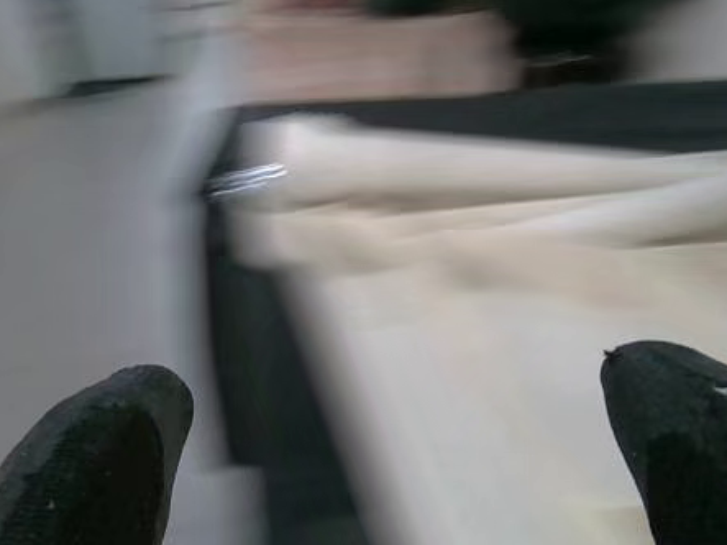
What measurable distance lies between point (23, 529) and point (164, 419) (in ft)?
0.09

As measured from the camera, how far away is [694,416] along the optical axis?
2.97 inches

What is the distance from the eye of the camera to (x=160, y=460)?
3.33 inches

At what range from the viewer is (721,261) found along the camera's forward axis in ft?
1.25

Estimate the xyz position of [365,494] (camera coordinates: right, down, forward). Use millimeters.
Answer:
(1, 84, 248)

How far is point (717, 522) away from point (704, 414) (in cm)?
1.2

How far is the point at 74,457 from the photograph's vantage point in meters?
0.07

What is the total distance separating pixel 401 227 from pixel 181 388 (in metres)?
0.30

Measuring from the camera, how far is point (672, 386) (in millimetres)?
82

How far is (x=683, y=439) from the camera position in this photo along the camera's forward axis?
0.07 m

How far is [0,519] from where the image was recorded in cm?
6.2

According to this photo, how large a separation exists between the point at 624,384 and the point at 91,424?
69 mm

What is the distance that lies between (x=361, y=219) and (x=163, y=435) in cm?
32.2

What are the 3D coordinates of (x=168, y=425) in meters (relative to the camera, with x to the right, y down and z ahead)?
(-0.026, 0.021, 0.089)

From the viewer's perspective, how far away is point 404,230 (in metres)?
0.39

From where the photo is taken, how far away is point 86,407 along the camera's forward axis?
0.08 metres

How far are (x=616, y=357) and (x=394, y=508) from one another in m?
0.16

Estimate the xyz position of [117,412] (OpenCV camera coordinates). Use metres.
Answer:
(-0.029, 0.017, 0.078)
